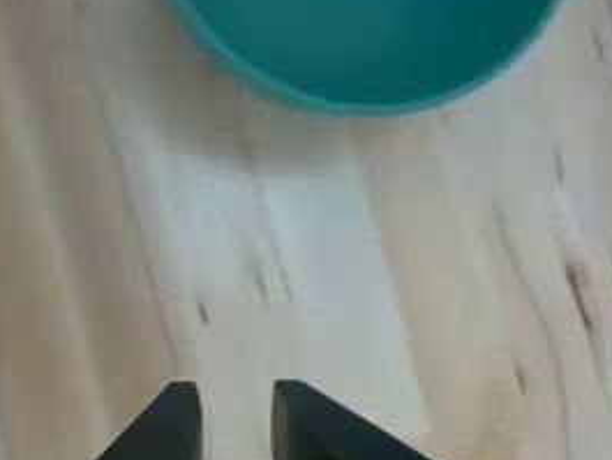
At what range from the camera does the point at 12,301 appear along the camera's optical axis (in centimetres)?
28.3

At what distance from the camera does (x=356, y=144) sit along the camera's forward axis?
1.079 ft

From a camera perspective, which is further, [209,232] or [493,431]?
[493,431]

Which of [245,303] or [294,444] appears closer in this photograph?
[294,444]

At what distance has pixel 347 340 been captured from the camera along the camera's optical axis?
0.322m

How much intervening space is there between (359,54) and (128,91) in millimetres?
94

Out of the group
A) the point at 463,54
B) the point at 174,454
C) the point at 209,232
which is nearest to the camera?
the point at 174,454

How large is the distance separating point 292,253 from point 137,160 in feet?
0.246

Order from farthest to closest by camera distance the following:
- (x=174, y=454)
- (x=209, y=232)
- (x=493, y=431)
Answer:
(x=493, y=431) > (x=209, y=232) > (x=174, y=454)

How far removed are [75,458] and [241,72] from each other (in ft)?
0.538

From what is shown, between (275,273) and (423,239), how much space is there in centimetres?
6.6

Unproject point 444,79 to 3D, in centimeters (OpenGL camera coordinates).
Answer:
(4.5, 5.1, -27.3)

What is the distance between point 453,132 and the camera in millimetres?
342

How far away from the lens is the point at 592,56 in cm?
36.3

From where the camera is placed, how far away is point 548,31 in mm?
357

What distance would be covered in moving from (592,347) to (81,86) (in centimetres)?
24.7

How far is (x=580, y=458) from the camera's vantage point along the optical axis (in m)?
0.349

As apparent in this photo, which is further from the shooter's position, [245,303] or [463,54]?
[245,303]

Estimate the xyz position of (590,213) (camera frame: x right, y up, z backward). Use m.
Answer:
(0.121, 0.006, -0.358)

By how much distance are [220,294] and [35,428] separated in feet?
0.305

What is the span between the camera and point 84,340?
0.291 metres

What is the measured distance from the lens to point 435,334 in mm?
334

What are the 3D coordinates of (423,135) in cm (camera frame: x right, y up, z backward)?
(4.8, 4.0, -33.8)
